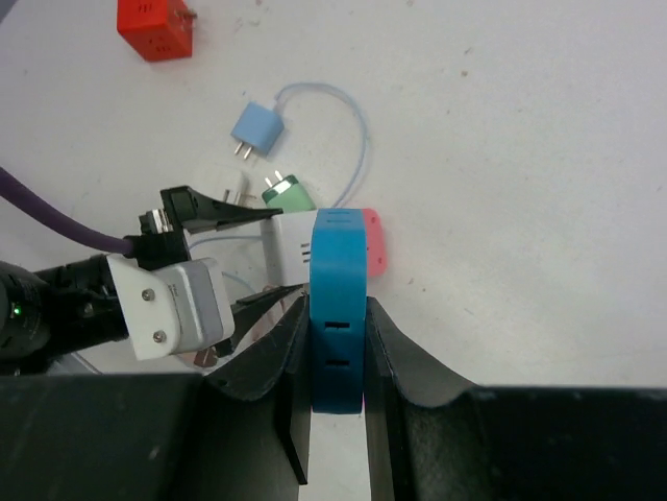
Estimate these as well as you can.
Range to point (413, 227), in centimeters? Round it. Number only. 42
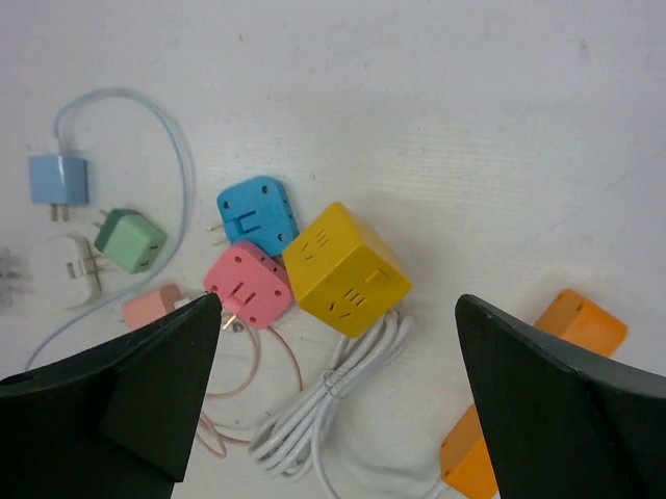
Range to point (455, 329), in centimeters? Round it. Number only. 32
